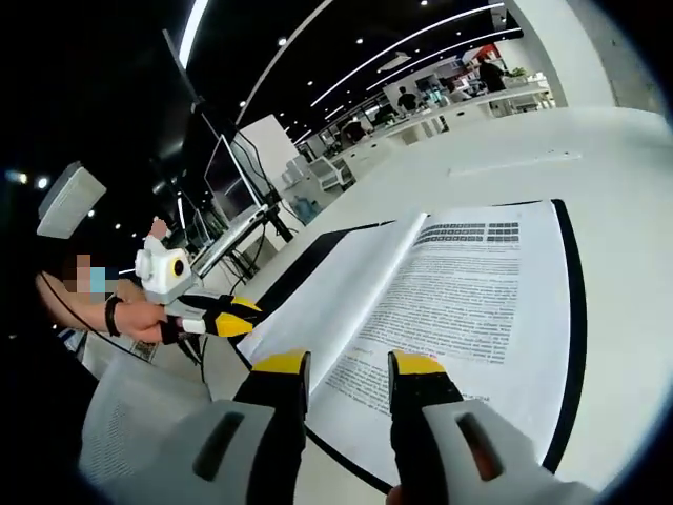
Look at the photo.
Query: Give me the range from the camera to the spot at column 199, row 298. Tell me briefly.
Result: 27 cm, roughly.
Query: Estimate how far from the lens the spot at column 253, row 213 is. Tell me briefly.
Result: 56 cm from the camera.
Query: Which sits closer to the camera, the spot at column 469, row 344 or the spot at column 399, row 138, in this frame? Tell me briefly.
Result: Should be the spot at column 469, row 344.
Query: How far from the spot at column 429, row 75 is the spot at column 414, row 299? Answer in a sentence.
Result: They're about 583 cm apart.
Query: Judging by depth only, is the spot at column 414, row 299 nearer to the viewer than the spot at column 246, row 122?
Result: Yes.
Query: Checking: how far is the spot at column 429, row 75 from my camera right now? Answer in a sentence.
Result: I'd say 362 cm.
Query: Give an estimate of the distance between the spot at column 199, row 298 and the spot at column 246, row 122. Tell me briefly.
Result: Around 508 cm, point to point.
